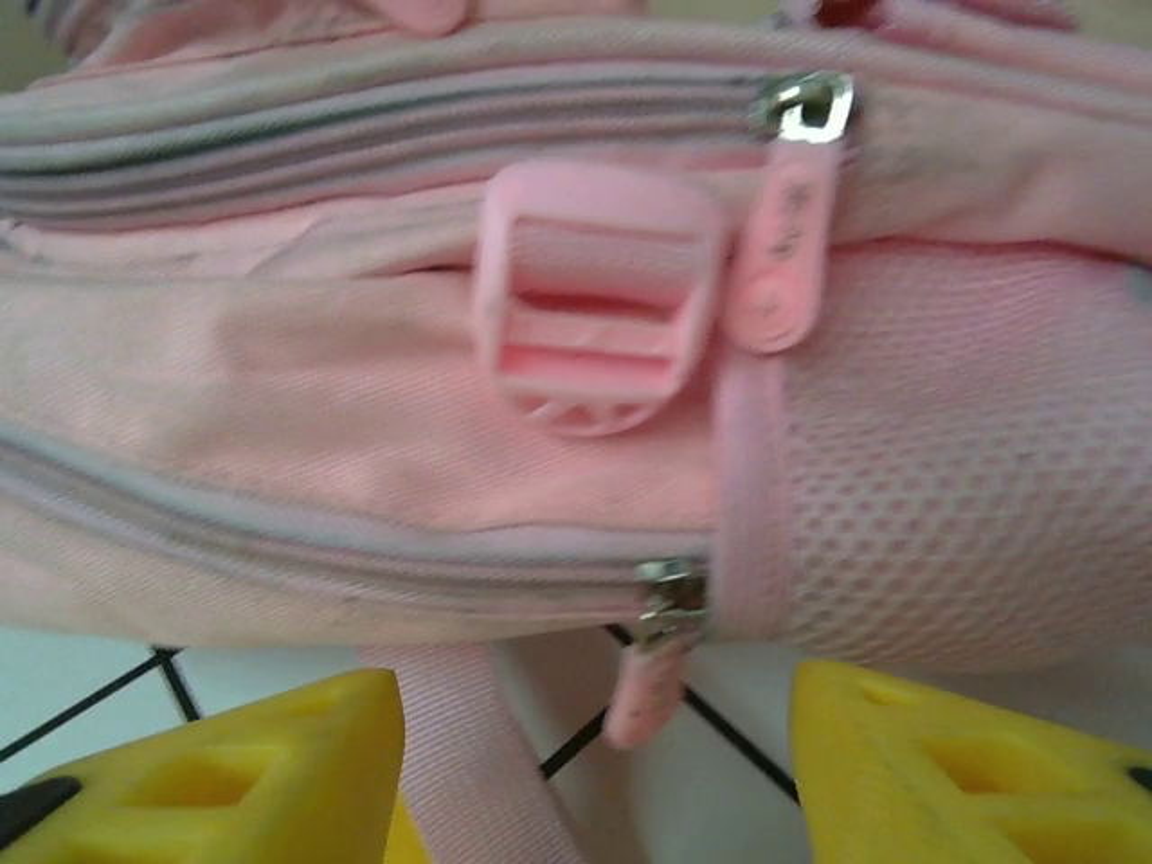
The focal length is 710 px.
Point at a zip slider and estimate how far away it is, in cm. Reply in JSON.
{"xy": [774, 301], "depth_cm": 10.6}
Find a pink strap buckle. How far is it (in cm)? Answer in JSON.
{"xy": [609, 251], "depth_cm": 9.5}
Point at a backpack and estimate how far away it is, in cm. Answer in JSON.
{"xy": [441, 328], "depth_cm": 10.8}
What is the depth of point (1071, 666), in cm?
18.3
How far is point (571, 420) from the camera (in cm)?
11.0
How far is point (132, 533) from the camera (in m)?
0.112
